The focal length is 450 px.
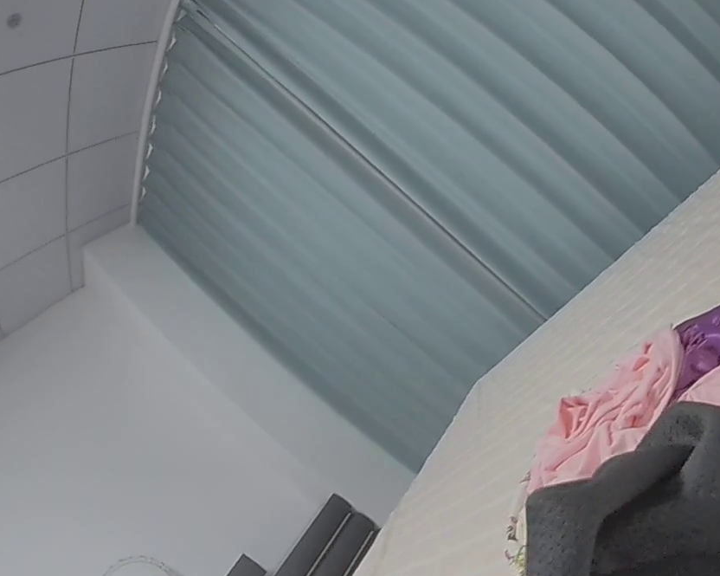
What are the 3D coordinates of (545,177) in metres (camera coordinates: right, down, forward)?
(0.693, -0.452, 1.645)

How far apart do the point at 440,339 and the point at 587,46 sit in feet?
4.975

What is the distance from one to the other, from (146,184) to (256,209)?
1103mm

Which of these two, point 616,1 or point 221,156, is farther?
point 221,156

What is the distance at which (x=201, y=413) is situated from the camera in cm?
308.9

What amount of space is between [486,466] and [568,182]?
119.2 centimetres

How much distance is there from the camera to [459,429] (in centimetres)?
146.0

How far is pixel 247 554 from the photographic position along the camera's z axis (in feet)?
8.479

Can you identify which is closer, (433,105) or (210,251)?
(433,105)

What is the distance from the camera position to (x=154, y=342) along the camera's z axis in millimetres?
3087

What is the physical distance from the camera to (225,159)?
2636 millimetres

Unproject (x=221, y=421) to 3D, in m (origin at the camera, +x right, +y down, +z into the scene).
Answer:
(-0.963, 0.849, 3.044)

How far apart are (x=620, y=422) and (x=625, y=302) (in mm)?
605

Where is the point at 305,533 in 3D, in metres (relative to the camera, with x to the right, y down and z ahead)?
(-0.404, 1.410, 2.521)

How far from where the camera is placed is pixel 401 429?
2827mm

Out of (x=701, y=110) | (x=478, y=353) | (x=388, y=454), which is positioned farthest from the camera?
(x=388, y=454)

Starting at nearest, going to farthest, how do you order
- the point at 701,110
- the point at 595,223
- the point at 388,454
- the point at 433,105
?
the point at 701,110 < the point at 595,223 < the point at 433,105 < the point at 388,454

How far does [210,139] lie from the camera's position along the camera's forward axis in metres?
2.638

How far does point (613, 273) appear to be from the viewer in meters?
1.200

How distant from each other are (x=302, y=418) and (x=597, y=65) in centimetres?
257.9

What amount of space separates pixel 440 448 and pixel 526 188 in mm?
1063

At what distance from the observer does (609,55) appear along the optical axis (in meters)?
1.330

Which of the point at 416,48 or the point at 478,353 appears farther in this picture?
the point at 478,353
